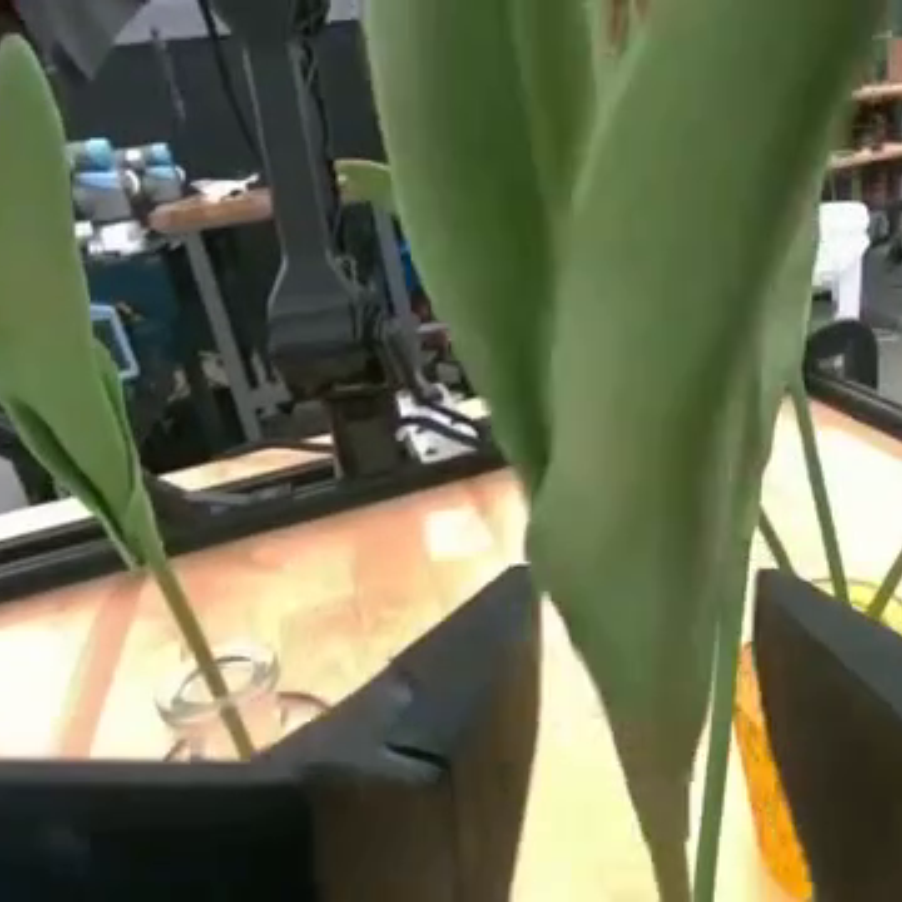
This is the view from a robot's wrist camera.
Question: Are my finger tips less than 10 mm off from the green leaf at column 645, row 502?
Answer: Nope.

